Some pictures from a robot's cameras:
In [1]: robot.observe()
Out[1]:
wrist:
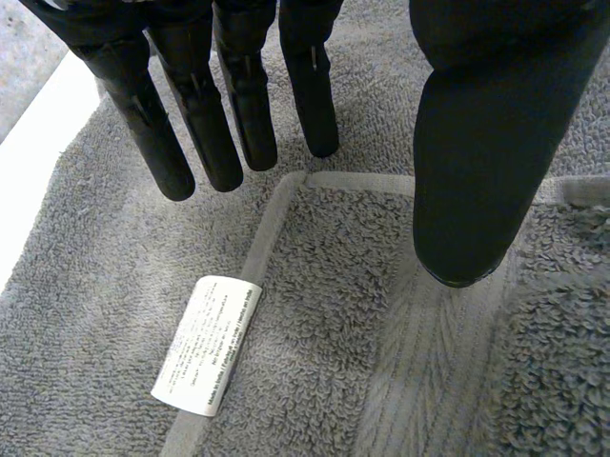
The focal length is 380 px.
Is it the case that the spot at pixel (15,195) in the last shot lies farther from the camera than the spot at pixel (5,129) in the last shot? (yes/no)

No

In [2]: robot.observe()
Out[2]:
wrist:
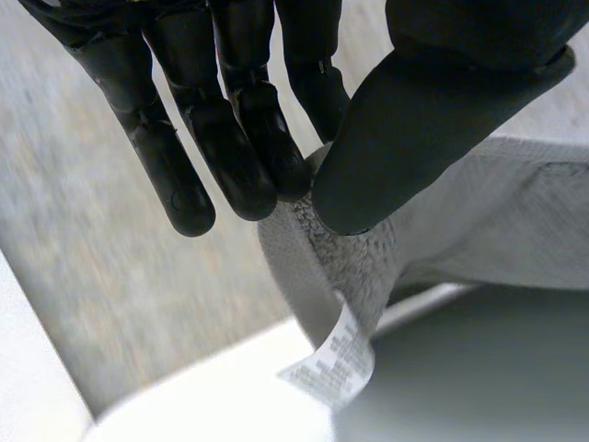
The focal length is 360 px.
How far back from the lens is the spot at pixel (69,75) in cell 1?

Around 21.9 inches.

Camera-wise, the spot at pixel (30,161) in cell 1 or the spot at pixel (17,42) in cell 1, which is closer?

the spot at pixel (30,161) in cell 1

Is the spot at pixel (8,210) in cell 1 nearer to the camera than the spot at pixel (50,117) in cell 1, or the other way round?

The nearer one is the spot at pixel (8,210) in cell 1.

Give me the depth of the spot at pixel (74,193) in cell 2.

About 21.0 inches.

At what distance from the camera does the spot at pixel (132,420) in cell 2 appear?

It's roughly 19.6 inches from the lens.

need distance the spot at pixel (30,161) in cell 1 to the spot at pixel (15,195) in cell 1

Approximately 2.1 inches.

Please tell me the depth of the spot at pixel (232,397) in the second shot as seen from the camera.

Estimated at 18.2 inches.

